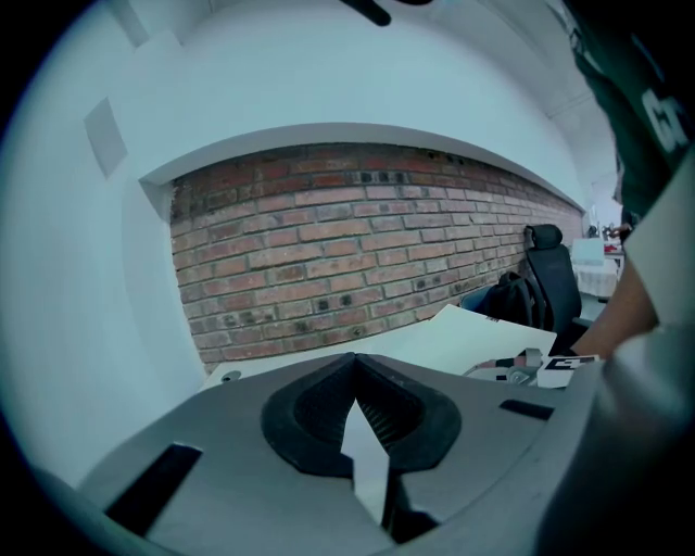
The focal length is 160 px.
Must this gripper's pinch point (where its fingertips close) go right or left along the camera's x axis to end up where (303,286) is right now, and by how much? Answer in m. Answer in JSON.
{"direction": "left", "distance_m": 0.153}

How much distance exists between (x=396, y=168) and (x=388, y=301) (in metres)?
0.496

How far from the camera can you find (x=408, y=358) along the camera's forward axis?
398mm

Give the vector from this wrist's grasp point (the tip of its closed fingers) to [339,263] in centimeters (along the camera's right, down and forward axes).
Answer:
(-4.0, -9.7, 41.5)

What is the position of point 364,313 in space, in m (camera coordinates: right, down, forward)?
(0.051, 0.126, 0.554)

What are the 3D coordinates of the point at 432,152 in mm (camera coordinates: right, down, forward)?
(358, -535, 560)

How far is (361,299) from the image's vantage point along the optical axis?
548 mm

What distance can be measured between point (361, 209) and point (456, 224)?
0.423 meters

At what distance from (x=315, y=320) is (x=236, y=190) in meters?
0.511

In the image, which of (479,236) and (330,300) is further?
(479,236)

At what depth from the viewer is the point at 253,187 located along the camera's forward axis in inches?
17.83

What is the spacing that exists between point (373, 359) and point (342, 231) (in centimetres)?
46.9

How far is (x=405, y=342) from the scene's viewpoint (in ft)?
1.576

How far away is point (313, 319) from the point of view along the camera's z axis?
52.2 cm

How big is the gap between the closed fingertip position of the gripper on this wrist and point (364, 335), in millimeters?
479

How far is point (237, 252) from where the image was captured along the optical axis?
0.461 m

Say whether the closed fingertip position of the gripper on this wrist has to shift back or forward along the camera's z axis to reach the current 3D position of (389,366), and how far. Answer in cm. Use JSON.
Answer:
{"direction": "back", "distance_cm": 2.2}

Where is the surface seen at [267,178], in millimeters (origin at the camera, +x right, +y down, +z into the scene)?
(-268, -323, 459)

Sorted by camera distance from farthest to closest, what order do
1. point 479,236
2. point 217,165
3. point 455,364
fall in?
point 479,236 > point 217,165 > point 455,364

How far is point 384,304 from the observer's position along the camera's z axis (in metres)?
0.567

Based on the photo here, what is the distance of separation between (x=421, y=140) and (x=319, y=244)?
518 millimetres

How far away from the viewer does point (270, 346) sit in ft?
1.644

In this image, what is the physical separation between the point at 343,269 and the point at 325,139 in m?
0.422

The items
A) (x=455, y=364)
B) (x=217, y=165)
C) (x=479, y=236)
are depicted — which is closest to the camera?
(x=455, y=364)

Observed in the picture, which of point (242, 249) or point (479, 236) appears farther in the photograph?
point (479, 236)

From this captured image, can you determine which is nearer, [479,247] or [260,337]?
[260,337]

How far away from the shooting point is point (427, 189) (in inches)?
22.41
